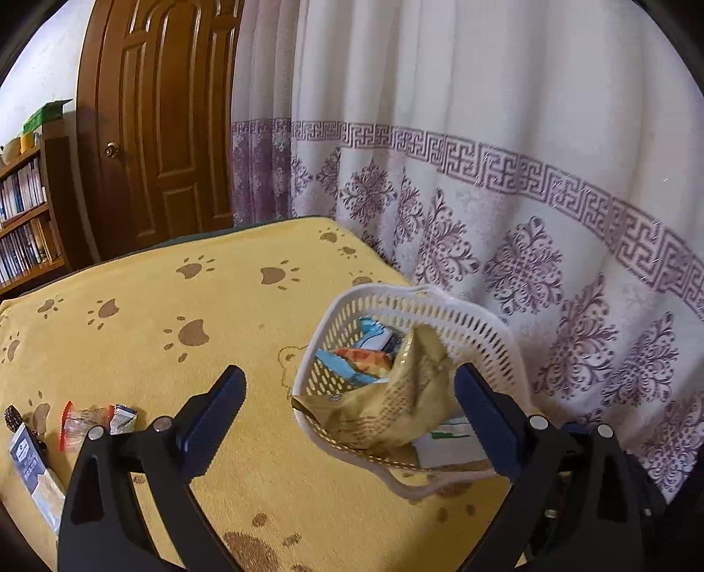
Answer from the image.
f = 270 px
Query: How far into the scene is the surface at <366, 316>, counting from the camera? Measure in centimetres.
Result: The camera is 25.5cm from the surface at <366, 316>.
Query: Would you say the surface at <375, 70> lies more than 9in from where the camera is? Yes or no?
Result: yes
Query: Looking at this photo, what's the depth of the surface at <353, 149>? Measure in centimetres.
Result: Somewhere near 45.4cm.
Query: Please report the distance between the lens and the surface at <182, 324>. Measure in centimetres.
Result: Depth: 27.6cm.
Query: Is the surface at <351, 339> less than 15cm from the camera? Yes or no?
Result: no
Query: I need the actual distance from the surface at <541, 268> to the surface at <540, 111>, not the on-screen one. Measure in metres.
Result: 0.200m or so.
